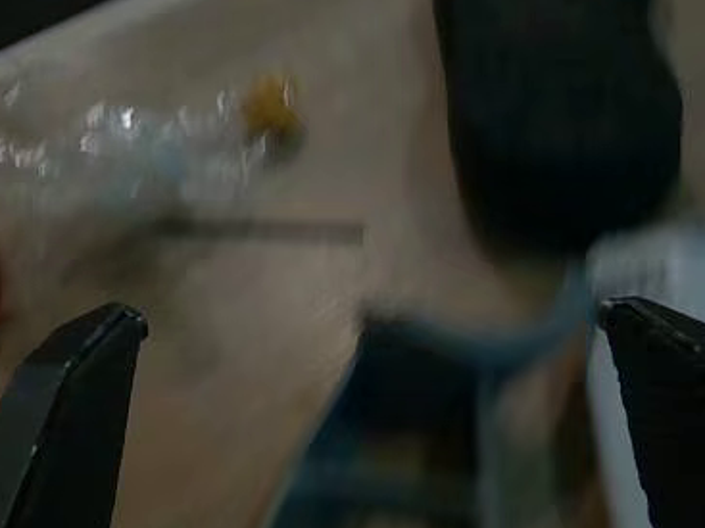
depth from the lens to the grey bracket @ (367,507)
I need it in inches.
7.3 in.
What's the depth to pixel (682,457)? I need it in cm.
9.0 cm.
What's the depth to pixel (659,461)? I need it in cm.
Its depth is about 9.5 cm.
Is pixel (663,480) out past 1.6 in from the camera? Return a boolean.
True
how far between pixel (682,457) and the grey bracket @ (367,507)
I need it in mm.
I'd say 108 mm.
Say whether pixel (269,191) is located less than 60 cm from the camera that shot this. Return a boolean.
True
